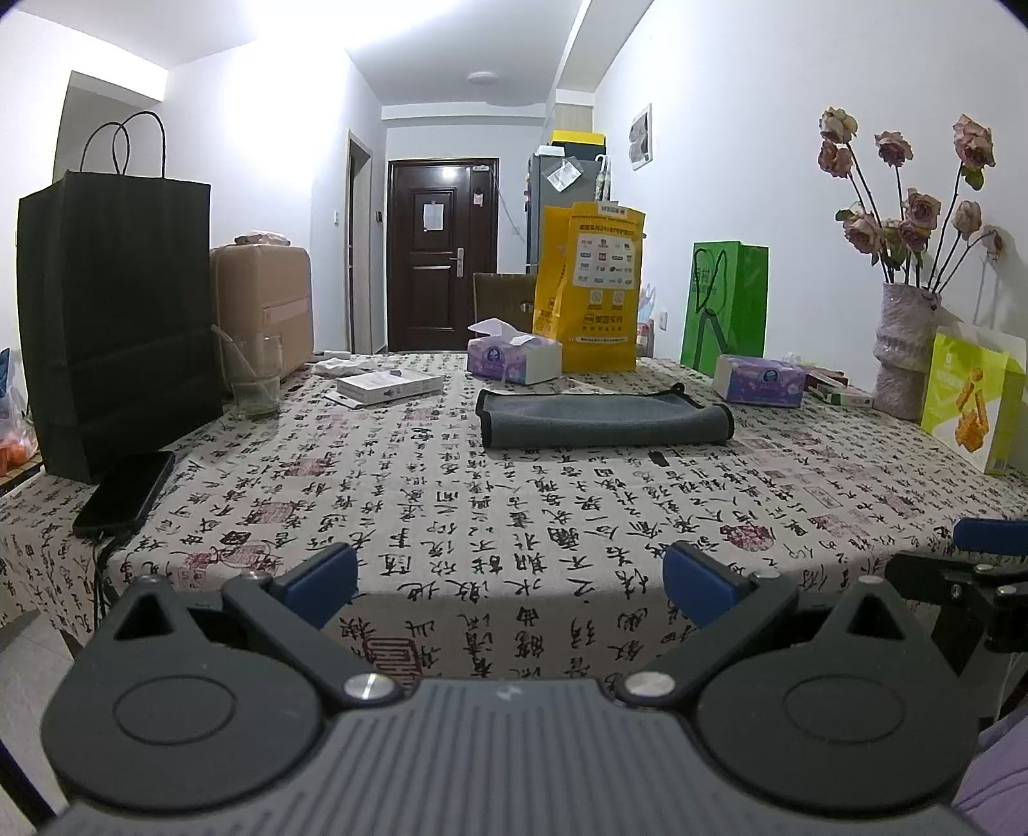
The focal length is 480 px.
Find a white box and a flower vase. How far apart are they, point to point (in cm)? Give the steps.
White box: at (388, 386), depth ≈ 65.5 cm
Flower vase: at (903, 348), depth ≈ 62.6 cm
Difference in the image plane ≈ 86.3 cm
Depth difference = 65.5 − 62.6 = 2.9 cm
Distance = √(difference in the image plane² + depth difference²) = √(86.3² + 2.9²) = 86.3 cm
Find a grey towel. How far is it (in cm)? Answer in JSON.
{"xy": [604, 419], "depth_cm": 53.8}
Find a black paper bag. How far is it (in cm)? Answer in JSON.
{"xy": [115, 334], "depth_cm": 36.9}
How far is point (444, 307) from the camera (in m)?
4.962
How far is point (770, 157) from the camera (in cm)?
117.3
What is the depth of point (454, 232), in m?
4.743
